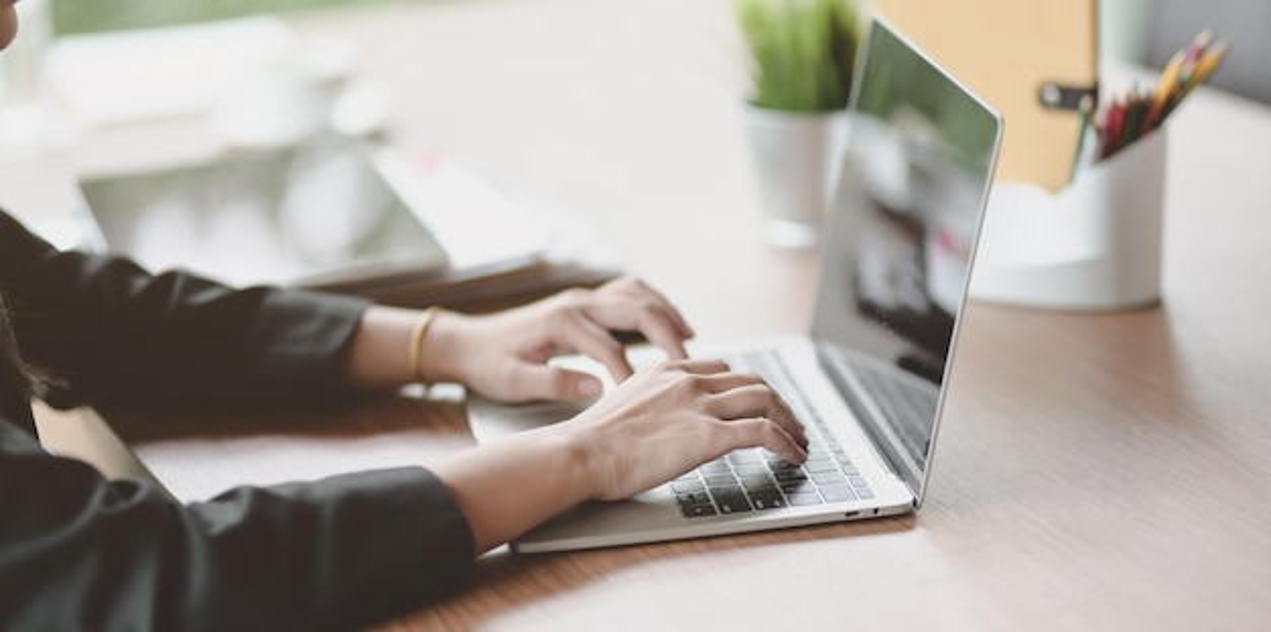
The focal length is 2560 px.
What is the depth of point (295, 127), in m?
2.017
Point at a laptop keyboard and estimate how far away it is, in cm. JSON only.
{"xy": [768, 468], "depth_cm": 139.7}
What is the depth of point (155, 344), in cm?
154.4
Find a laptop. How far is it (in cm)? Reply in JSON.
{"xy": [847, 336], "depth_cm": 153.8}
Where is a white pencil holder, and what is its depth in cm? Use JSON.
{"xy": [1079, 236], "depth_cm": 162.1}
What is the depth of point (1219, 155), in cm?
193.9
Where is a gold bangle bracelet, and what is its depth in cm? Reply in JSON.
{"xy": [421, 342], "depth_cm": 155.1}
